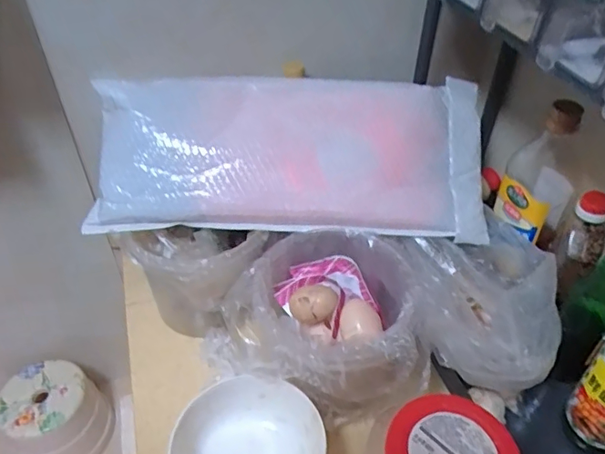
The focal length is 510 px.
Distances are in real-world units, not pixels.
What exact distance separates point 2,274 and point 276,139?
82.6 cm

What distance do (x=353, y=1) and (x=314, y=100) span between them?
179 millimetres

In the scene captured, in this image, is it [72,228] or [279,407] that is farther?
[72,228]

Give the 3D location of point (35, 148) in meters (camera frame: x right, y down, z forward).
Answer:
(-0.458, -0.136, 0.884)

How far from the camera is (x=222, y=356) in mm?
621

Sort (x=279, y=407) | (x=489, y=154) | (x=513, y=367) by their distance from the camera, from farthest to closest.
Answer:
1. (x=489, y=154)
2. (x=279, y=407)
3. (x=513, y=367)

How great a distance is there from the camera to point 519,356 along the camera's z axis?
445 millimetres

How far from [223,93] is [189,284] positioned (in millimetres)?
235

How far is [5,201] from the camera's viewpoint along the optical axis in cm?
99.0

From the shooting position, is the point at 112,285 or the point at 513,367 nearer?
the point at 513,367

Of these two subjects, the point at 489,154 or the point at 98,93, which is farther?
the point at 489,154

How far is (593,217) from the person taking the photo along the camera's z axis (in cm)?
54.3

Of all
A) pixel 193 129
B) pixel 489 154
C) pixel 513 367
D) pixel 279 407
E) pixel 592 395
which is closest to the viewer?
pixel 513 367

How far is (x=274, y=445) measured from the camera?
54.8 cm

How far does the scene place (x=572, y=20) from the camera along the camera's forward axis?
0.41m

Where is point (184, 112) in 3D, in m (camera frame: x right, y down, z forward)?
(-0.144, -0.140, 0.629)

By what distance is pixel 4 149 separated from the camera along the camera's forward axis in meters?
0.89

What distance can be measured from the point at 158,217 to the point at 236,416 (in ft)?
0.77

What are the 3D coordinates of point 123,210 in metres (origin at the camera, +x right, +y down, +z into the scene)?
(-0.202, -0.019, 0.579)

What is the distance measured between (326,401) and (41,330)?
3.039ft

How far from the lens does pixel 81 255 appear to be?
1126mm

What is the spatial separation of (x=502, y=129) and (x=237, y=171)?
16.77 inches

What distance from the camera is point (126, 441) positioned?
148.8cm
